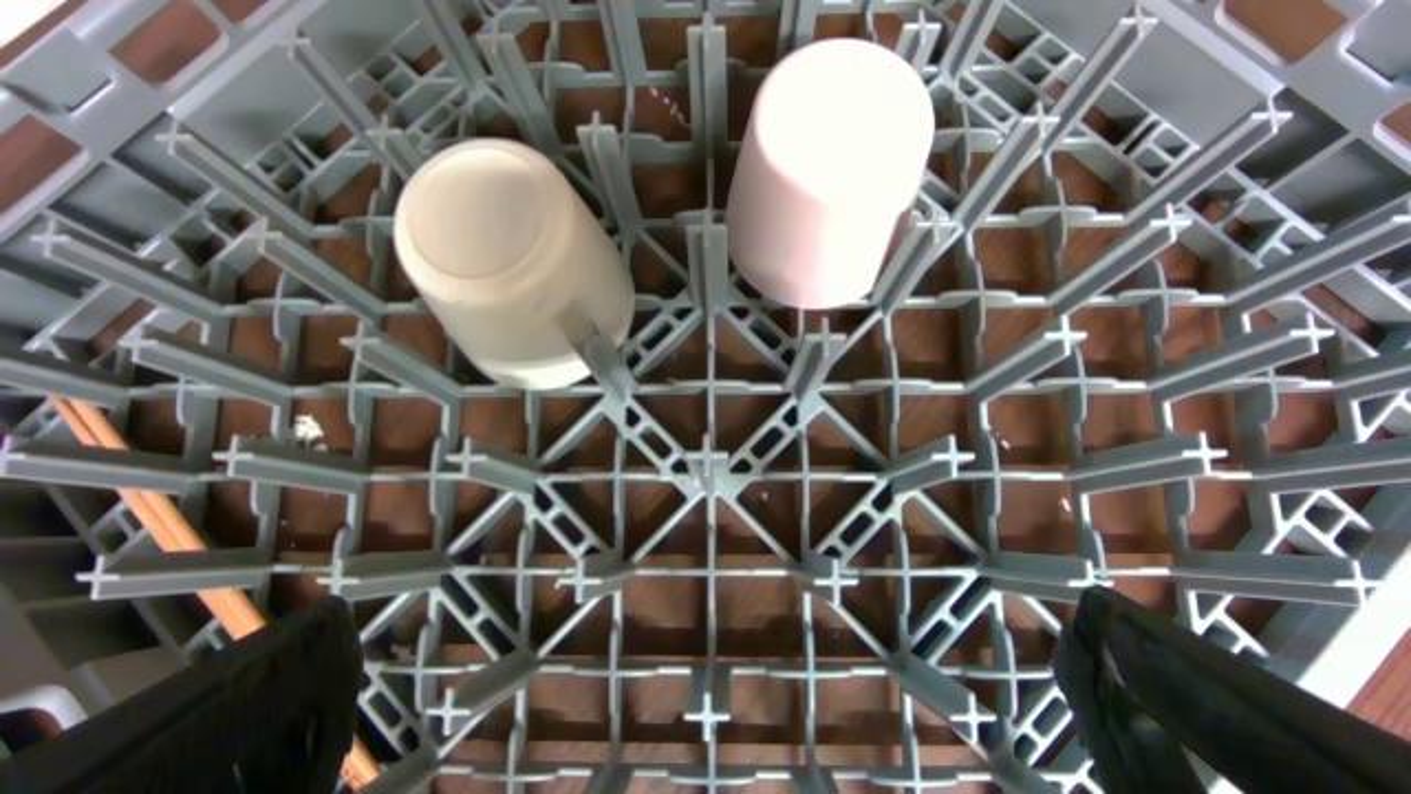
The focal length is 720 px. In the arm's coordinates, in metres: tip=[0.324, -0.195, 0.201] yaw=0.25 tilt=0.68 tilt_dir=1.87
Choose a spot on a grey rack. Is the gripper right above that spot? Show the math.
Grey rack: at (706, 473)
Spot straight below the gripper: (720, 601)
Gap right in the picture ≈ -0.005 m
Gap up in the picture ≈ 0.051 m
Picture right, in the arm's axes = (cos(yaw), sin(yaw)) = (cos(0.25), sin(0.25)) = (0.969, 0.247)
Picture up, in the arm's axes = (-sin(yaw), cos(yaw)) = (-0.247, 0.969)
Move = gap right * picture right + gap up * picture up = -0.005 * (0.969, 0.247) + 0.051 * (-0.247, 0.969) = (-0.017, 0.048) m
Target = tip + move = (0.324, -0.195) + (-0.017, 0.048) = (0.307, -0.147) m
Distance to move = sqrt((-0.017)^2 + 0.048^2) = 0.051 m
Lined up (within 0.02 m)? 0.051 >= 0.02, so no
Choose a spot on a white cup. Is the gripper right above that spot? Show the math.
White cup: at (512, 263)
Spot straight below the gripper: (720, 601)
Gap right in the picture ≈ -0.061 m
Gap up in the picture ≈ 0.102 m
Picture right, in the arm's axes = (cos(yaw), sin(yaw)) = (cos(0.25), sin(0.25)) = (0.969, 0.247)
Picture up, in the arm's axes = (-sin(yaw), cos(yaw)) = (-0.247, 0.969)
Move = gap right * picture right + gap up * picture up = -0.061 * (0.969, 0.247) + 0.102 * (-0.247, 0.969) = (-0.084, 0.084) m
Target = tip + move = (0.324, -0.195) + (-0.084, 0.084) = (0.240, -0.111) m
Distance to move = sqrt((-0.084)^2 + 0.084^2) = 0.119 m
Lined up (within 0.02 m)? 0.119 >= 0.02, so no
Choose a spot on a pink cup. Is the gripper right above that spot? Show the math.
Pink cup: at (827, 164)
Spot straight below the gripper: (720, 601)
Gap right in the picture ≈ 0.036 m
Gap up in the picture ≈ 0.136 m
Picture right, in the arm's axes = (cos(yaw), sin(yaw)) = (cos(0.25), sin(0.25)) = (0.969, 0.247)
Picture up, in the arm's axes = (-sin(yaw), cos(yaw)) = (-0.247, 0.969)
Move = gap right * picture right + gap up * picture up = 0.036 * (0.969, 0.247) + 0.136 * (-0.247, 0.969) = (0.001, 0.141) m
Target = tip + move = (0.324, -0.195) + (0.001, 0.141) = (0.325, -0.054) m
Distance to move = sqrt(0.001^2 + 0.141^2) = 0.141 m
Lined up (within 0.02 m)? 0.141 >= 0.02, so no
